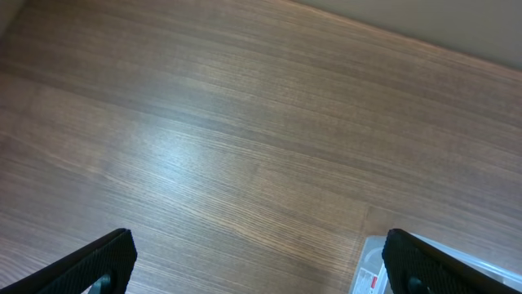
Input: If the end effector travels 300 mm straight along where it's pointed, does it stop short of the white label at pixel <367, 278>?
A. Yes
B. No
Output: B. No
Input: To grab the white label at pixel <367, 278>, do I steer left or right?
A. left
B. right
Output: B. right
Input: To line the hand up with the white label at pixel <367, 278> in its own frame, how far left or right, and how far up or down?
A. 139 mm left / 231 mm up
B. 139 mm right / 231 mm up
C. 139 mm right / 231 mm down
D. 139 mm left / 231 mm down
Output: C. 139 mm right / 231 mm down
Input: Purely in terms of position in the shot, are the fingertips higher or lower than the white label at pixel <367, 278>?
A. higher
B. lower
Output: A. higher
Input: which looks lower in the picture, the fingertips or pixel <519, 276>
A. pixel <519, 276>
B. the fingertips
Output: A. pixel <519, 276>
